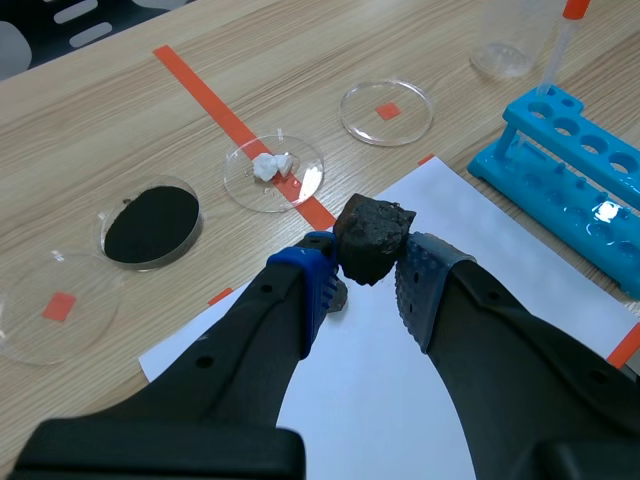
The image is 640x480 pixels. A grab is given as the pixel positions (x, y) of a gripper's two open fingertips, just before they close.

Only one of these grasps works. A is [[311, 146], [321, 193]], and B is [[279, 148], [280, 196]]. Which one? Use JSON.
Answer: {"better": "B", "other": "misses"}

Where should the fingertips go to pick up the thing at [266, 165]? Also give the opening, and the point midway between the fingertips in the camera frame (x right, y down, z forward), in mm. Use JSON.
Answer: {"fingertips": [[245, 170], [300, 172]], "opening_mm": 48, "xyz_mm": [-44, -67, 345]}

